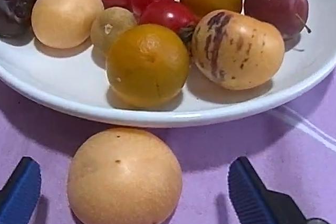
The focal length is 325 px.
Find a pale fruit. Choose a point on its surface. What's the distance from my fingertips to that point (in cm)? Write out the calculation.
Where the fingertips would meet: pixel (135, 170), depth ≈ 12.9 cm
Pale fruit: pixel (126, 181), depth ≈ 11.5 cm
Ahead = object depth - fingertip depth = 11.5 - 12.9 = -1.4 cm
Right of the fingertips ≈ -0.4 cm
Down from the fingertips ≈ 0.0 cm
Total distance = sqrt(ahead^2 + right^2 + down^2) = sqrt((-1.4)^2 + (-0.4)^2 + 0.0^2) = 1.5 cm
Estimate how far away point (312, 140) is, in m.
0.151
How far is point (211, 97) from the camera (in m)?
0.159
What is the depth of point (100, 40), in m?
0.171
